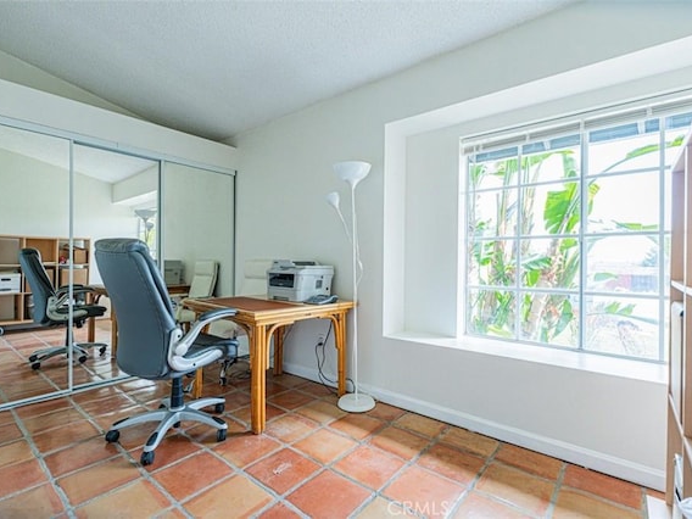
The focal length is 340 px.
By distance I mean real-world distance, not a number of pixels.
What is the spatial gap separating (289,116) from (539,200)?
92.3 inches

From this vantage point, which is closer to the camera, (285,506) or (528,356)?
(285,506)

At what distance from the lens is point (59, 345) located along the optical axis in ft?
9.55

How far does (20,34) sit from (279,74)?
208 cm

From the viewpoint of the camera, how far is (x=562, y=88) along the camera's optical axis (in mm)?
2042

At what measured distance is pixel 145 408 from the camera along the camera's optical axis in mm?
2443

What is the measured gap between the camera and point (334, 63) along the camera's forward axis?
8.30 ft

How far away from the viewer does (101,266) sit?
74.8 inches

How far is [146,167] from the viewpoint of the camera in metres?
3.26

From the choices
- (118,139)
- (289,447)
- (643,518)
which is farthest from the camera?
(118,139)

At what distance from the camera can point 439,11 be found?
198 centimetres

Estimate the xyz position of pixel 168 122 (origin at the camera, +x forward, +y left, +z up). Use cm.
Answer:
(384, 201, 155)

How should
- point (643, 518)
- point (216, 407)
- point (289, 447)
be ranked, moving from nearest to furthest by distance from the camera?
point (643, 518) → point (289, 447) → point (216, 407)

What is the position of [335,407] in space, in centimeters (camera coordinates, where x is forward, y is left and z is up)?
(254, 8, -111)

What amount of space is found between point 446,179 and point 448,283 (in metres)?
0.80

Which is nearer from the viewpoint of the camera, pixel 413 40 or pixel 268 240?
pixel 413 40

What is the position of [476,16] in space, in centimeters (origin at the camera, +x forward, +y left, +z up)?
(198, -76, 141)

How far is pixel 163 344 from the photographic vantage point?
6.00 feet

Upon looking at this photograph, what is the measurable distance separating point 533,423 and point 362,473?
1.05 meters

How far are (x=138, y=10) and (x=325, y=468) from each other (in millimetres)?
3133

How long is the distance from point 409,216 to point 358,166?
68 centimetres

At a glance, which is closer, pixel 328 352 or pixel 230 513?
pixel 230 513

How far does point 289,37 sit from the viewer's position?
234cm
